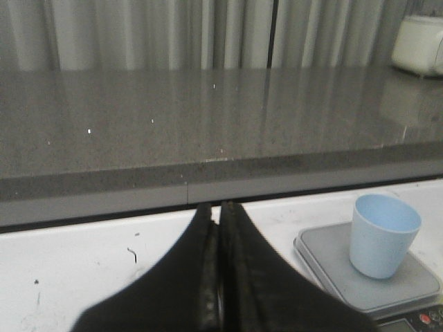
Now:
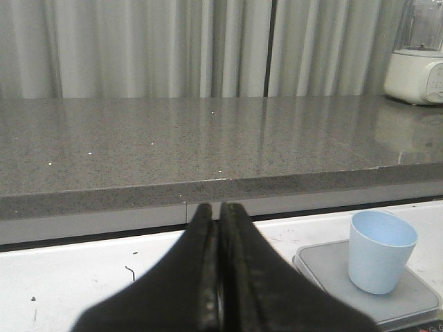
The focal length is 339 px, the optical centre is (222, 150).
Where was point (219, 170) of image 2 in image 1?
[221, 149]
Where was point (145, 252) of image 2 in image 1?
[147, 234]
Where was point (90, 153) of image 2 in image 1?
[89, 131]
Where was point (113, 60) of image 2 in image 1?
[111, 30]
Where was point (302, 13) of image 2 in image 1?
out of view
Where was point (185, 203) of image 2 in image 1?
[186, 183]
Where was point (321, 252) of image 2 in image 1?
[323, 234]
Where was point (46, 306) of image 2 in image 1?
[49, 289]
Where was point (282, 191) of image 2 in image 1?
[284, 170]
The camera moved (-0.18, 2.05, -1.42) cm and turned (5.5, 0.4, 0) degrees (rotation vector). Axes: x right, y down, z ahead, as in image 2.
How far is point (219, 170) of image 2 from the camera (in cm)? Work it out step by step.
Same point in image 1: (221, 149)
Lens distortion: small
Without the rotation = (221, 149) rotated by (-5.5, -0.4, 0) degrees = (219, 182)
Parallax in y = 182 - 170 = 12 px
Pixels from centre = 182 - 150 = 32 px
Depth = (focal length * move down - pixels from centre * move ahead) / parallax = (339 * 2.05 - 32 * (-1.42)) / 12 = (694.95 - (-45.44)) / 12 = 740.39 / 12 = 61.7 cm
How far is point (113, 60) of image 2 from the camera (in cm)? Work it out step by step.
Same point in image 1: (111, 30)
Lens distortion: small
Without the rotation = (111, 30) rotated by (-5.5, -0.4, 0) degrees = (112, 65)
Parallax in y = 65 - 60 = 5 px, too small to triangulate
Estimated depth ≈ 108.4 cm
